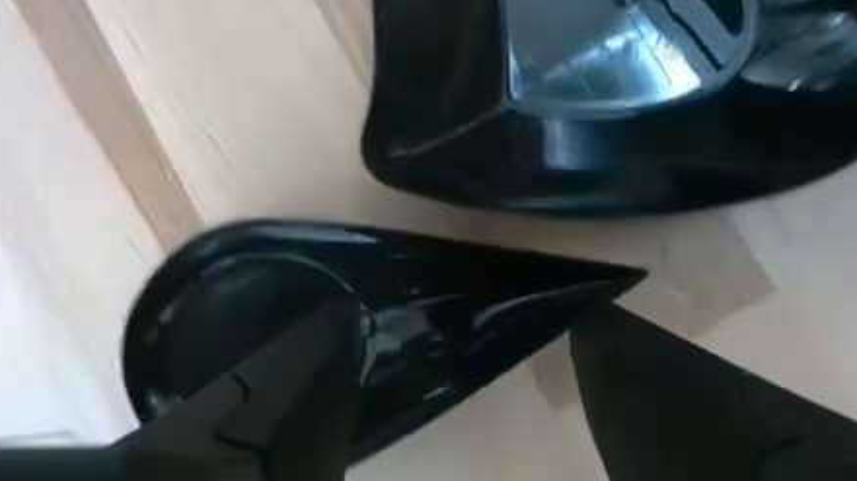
Relative to the camera, the teardrop plate at pixel 236,298 sits at a depth of 11.9 cm.
To line the gripper up with the teardrop plate at pixel 236,298, it needs to move 4.3 cm to the left.
